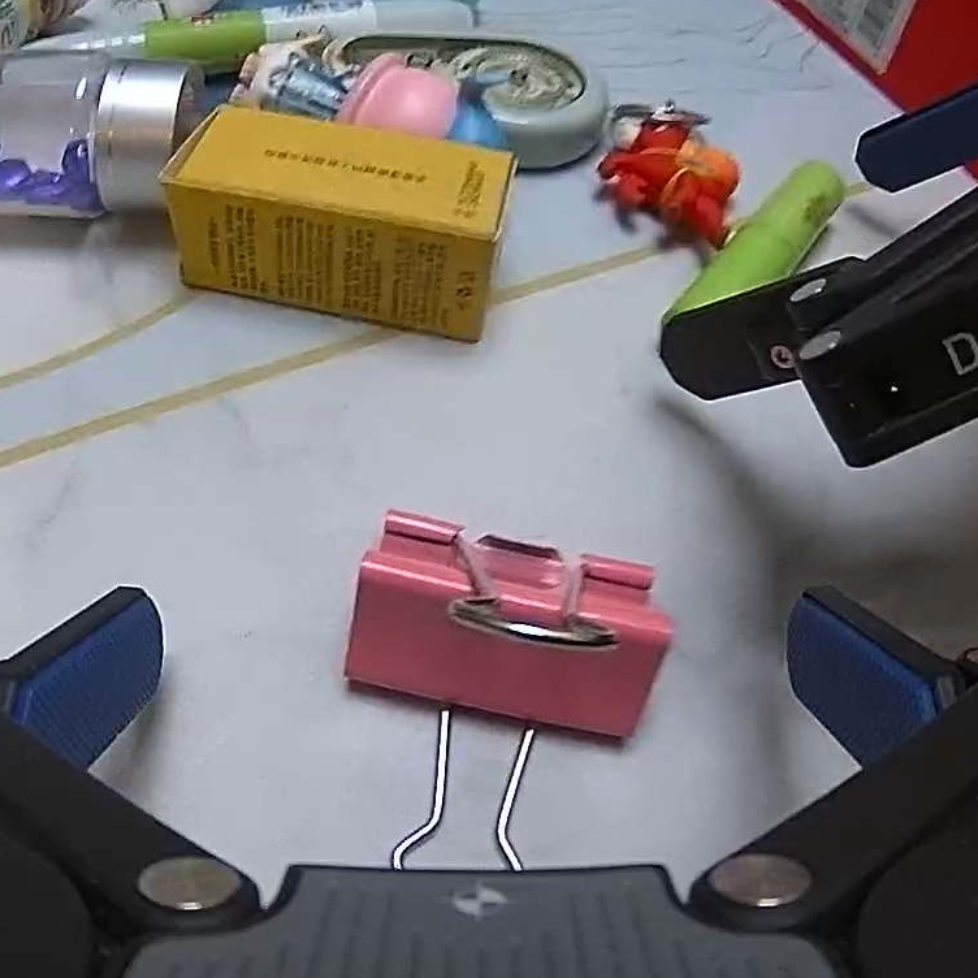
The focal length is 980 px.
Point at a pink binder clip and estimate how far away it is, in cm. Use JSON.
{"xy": [497, 626], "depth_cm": 14.6}
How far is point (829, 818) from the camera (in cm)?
6.6
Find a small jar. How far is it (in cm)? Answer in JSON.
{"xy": [48, 133], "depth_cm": 20.4}
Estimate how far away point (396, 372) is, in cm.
20.9
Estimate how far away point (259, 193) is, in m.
0.20
